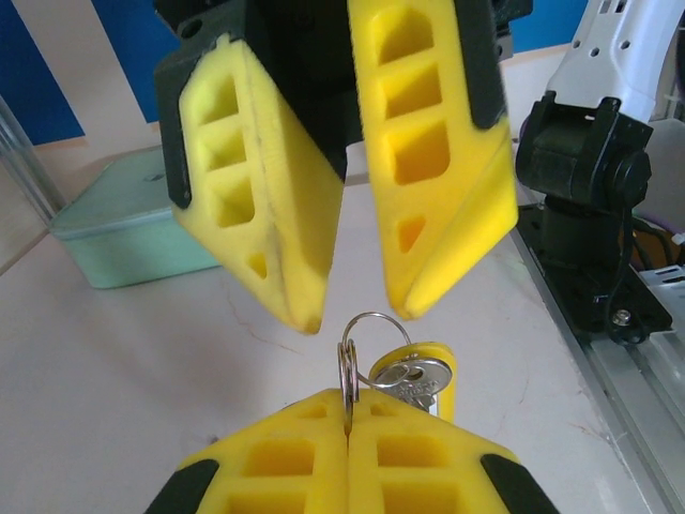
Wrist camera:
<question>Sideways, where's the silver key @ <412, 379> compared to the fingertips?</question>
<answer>right 1.6 cm</answer>
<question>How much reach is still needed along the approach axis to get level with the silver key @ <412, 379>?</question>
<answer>1.4 cm</answer>
